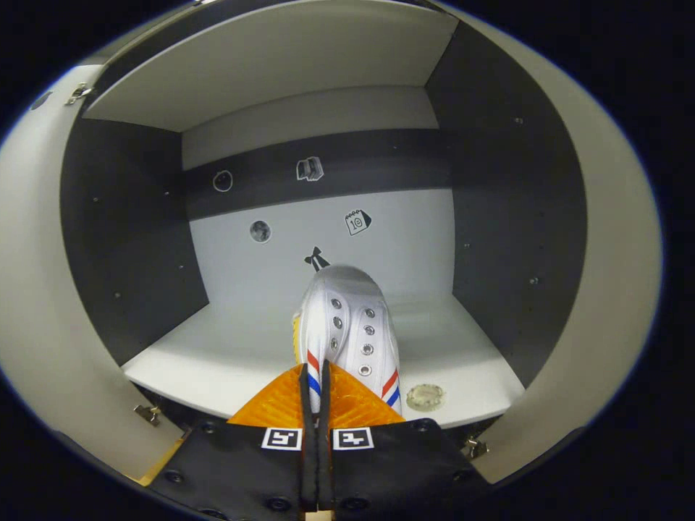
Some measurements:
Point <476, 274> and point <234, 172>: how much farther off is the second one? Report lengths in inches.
2.1 inches
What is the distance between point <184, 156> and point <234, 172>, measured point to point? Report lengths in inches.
5.4 inches
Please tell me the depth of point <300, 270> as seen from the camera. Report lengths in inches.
15.4 inches
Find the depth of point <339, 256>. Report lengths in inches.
15.1 inches
